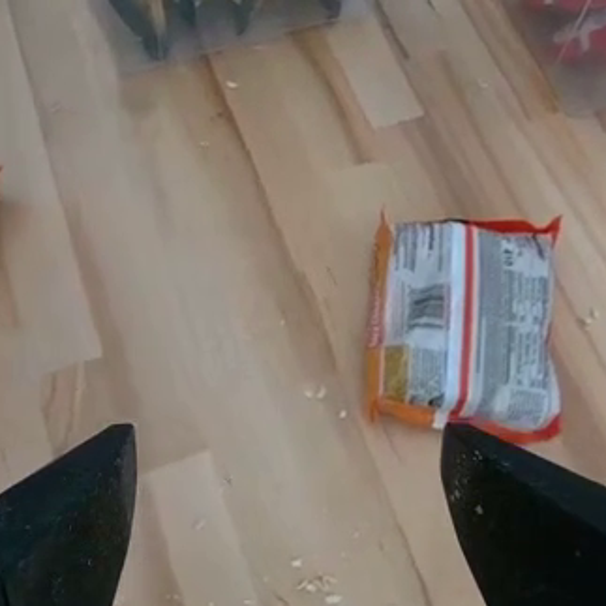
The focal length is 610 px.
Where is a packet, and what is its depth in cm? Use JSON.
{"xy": [466, 323], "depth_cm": 35.9}
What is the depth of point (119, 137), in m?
0.454
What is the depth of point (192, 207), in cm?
43.3
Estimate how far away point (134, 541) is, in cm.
35.8
